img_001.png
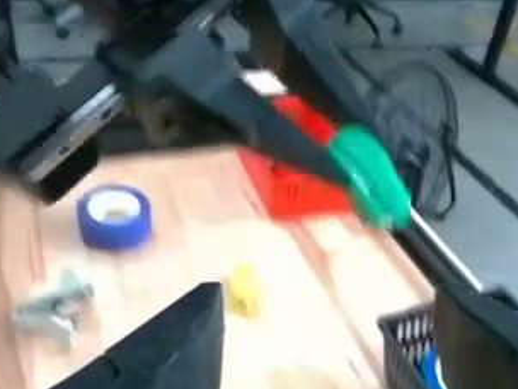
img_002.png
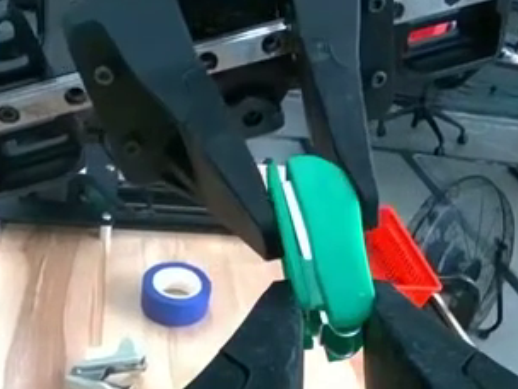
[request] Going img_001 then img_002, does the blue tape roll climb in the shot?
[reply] no
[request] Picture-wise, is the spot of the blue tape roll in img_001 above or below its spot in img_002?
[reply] above
